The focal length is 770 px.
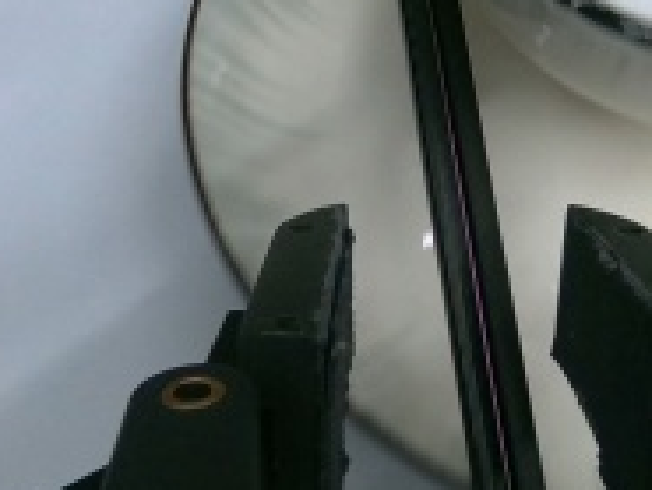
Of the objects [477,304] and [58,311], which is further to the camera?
[58,311]

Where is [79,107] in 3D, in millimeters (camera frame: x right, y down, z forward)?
(-55, -31, 178)

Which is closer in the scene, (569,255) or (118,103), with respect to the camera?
(569,255)

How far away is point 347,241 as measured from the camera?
9.7 cm

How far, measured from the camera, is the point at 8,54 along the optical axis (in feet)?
0.605

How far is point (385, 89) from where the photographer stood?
0.558 feet

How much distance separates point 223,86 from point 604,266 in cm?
8.7

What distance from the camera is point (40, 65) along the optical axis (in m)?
0.183

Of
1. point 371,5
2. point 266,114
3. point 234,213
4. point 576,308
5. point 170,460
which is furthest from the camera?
point 371,5

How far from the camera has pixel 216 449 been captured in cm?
6.3

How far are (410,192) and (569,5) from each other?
0.283 ft

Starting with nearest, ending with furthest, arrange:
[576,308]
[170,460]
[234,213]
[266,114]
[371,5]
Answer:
1. [170,460]
2. [576,308]
3. [234,213]
4. [266,114]
5. [371,5]

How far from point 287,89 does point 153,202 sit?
1.48 inches

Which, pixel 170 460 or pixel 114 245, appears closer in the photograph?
pixel 170 460

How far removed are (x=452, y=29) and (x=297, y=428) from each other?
85 mm

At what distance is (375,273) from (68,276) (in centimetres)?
6.3

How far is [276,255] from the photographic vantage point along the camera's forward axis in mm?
89

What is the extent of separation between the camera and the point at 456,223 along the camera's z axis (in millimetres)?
110

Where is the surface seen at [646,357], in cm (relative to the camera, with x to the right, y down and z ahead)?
(3.2, 1.1, 7.3)

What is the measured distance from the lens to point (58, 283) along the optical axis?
6.37 inches

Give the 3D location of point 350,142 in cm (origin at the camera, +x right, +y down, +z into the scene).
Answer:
(0.6, -2.2, 16.3)

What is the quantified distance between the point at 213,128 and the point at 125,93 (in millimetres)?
48

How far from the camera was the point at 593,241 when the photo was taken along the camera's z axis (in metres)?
0.087
